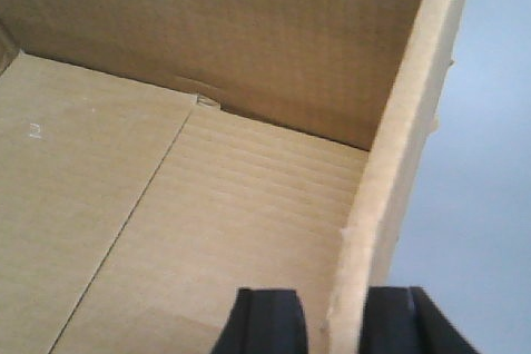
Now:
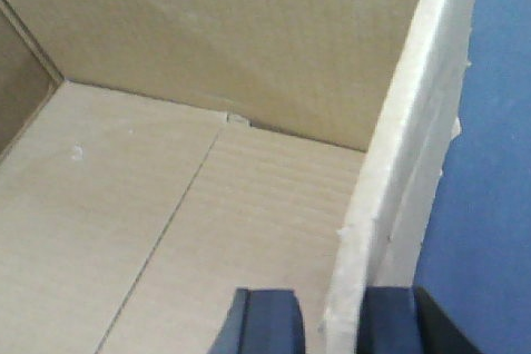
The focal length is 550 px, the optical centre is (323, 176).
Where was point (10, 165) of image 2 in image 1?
out of view
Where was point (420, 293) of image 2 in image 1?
on the gripper
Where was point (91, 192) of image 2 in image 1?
[57, 178]
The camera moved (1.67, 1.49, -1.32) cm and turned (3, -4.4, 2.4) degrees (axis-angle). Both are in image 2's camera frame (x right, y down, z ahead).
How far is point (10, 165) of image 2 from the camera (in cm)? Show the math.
Match in image 1: out of view, so can't triangulate
Estimated depth ~ 37.8 cm
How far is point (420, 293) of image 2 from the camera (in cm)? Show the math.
Match in image 1: it moves with the camera, so can't triangulate
Estimated depth ~ 10.5 cm
